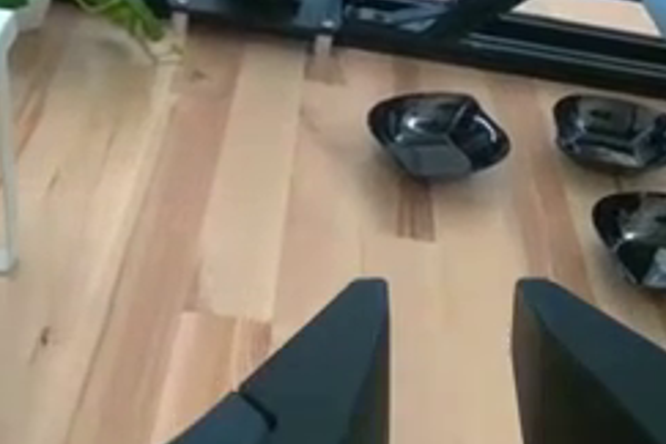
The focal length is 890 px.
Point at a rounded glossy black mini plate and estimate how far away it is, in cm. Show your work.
Position in the image: (439, 135)
Endpoints: (374, 137), (505, 137)
Size in pixels = 505 - 374 = 131 px
Physical size ≈ 8.2 cm
Distance = focal length · physical size / size in pixels = 890 · 8.2 / 131 = 55.7 cm
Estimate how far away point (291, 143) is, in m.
0.566
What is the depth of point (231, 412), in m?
0.071
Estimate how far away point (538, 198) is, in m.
0.568
